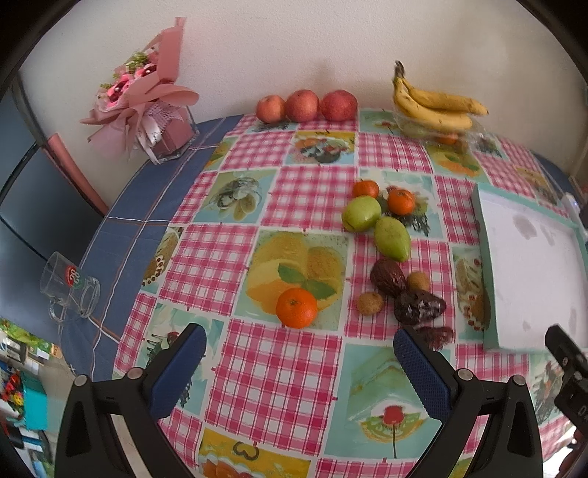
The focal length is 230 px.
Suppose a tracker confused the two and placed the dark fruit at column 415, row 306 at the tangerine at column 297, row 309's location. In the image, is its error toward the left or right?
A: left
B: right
A: left
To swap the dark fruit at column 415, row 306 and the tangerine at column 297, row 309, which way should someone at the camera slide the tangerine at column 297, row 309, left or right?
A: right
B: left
A: right
